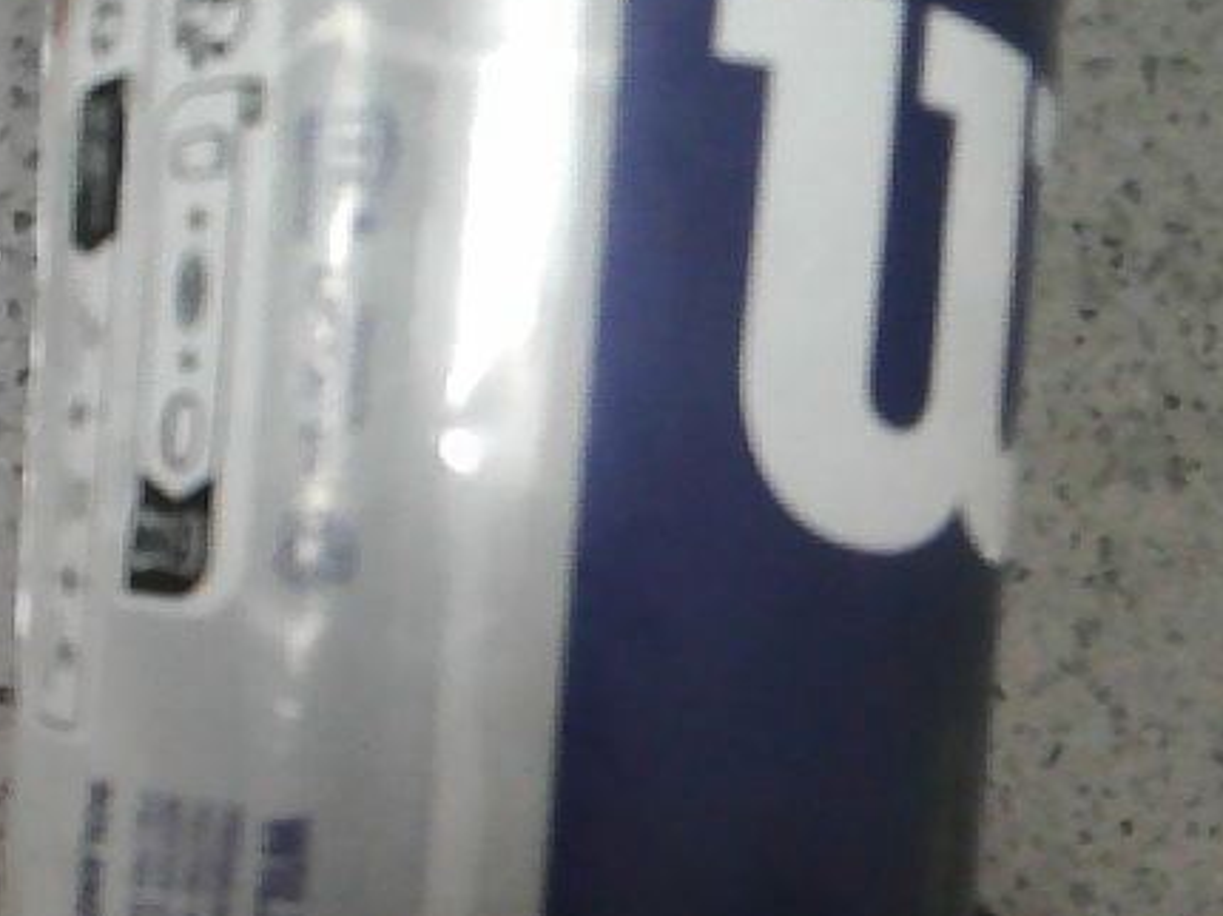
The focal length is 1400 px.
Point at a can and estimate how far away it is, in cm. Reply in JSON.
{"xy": [521, 467], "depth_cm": 7.1}
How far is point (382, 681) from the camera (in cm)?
7.1
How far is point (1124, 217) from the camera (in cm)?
15.8
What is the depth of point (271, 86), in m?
0.07
